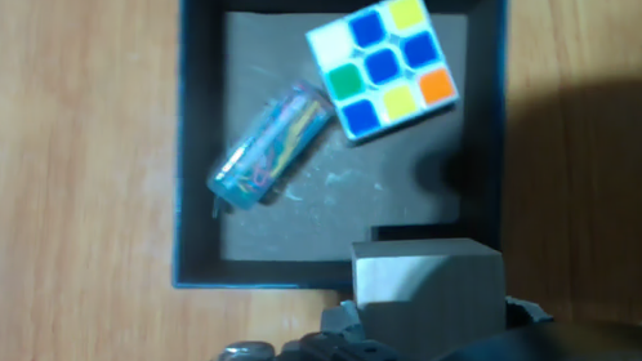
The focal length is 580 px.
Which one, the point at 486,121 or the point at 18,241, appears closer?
the point at 486,121

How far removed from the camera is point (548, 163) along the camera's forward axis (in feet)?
1.082

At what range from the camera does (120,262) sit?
332mm

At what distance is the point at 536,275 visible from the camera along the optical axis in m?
0.330

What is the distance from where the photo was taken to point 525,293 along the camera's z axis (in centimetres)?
33.0

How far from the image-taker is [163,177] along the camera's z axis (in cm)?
33.2

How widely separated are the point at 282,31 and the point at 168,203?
11.7 cm

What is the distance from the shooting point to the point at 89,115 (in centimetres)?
33.3

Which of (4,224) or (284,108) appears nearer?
(284,108)

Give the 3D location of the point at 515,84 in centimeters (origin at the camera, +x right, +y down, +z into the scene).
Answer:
(11.0, -5.4, 33.0)

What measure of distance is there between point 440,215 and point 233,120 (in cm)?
12.8

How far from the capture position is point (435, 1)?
302 mm

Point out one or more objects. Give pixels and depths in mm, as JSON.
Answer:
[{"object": "open gift box", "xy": [200, 145], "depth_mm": 291}, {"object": "beige cube", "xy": [428, 289], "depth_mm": 172}, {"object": "puzzle cube", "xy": [382, 63], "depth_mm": 271}]

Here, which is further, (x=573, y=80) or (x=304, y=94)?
(x=573, y=80)

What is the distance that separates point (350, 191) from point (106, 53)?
0.158 meters

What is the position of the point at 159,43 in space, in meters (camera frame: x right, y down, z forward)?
(-0.092, -0.078, 0.333)

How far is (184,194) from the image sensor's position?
0.266 m

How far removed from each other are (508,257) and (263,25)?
0.625 feet
